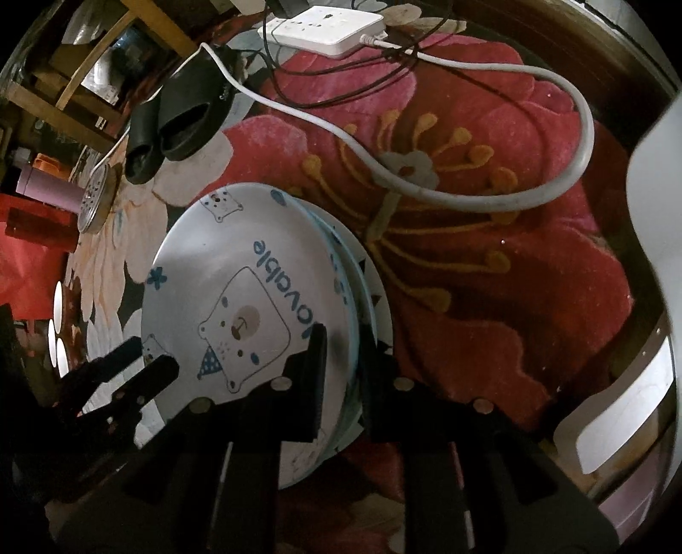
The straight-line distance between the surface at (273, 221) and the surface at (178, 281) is 4 inches.
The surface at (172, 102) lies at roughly 9 inches from the camera.
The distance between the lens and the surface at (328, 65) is 9 inches.
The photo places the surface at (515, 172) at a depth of 6 inches.
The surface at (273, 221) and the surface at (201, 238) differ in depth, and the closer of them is the surface at (273, 221).
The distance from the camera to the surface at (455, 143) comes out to 7 inches.
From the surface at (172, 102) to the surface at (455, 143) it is 13 inches.
